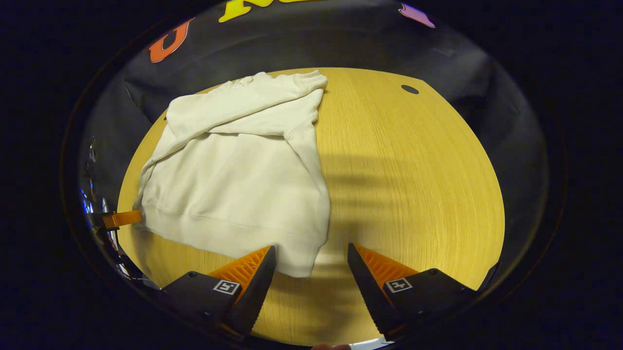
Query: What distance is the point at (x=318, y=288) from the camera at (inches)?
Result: 5.1
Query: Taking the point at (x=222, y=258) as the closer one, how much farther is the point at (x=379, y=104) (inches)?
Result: 4.8
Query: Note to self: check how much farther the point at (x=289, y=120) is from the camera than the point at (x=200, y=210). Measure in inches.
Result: 2.7
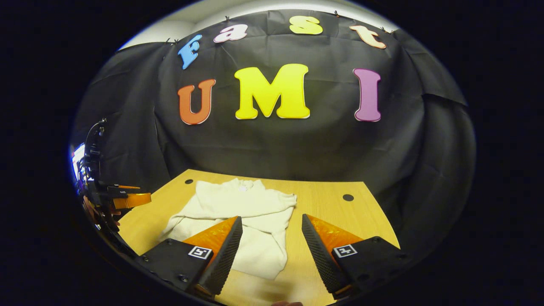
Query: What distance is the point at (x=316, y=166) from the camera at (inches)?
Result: 26.1
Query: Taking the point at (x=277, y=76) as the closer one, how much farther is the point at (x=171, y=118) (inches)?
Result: 7.8
